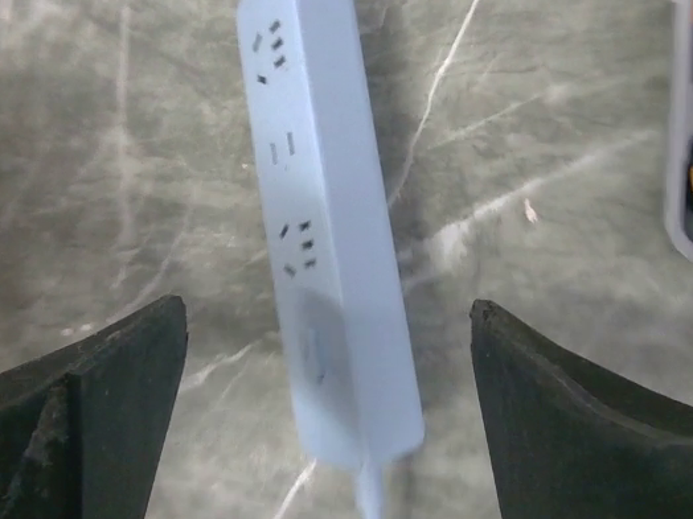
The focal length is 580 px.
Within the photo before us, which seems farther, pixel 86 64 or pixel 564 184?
pixel 86 64

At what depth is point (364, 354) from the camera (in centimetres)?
19.1

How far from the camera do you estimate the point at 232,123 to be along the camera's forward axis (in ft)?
0.789

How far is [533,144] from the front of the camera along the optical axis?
20.8cm

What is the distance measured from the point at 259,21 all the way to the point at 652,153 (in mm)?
146

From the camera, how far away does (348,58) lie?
0.636ft

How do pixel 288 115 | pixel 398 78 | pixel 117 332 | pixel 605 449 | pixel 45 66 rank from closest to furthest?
pixel 605 449 < pixel 117 332 < pixel 288 115 < pixel 398 78 < pixel 45 66

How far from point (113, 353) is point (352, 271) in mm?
98

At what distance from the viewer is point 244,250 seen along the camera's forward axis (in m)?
0.239

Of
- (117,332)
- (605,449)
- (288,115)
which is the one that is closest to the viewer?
(605,449)

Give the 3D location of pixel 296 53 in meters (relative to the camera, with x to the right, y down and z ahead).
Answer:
(-0.017, -0.069, 0.188)

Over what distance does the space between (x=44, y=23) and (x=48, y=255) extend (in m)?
0.111

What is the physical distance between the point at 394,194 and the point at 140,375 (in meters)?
0.131

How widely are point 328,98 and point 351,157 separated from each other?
0.069ft

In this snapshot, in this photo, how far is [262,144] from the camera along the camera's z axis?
0.208m

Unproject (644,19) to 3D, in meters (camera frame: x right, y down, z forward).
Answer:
(0.105, -0.085, 0.197)

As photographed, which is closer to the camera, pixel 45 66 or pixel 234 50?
pixel 234 50

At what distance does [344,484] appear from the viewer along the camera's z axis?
227 mm

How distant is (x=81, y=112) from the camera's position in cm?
26.1

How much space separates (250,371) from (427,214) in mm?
96

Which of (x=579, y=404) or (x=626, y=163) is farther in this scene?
(x=626, y=163)

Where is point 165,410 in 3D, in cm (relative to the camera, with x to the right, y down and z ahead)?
(-4.1, 3.4, 13.2)

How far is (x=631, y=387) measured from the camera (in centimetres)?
8.9
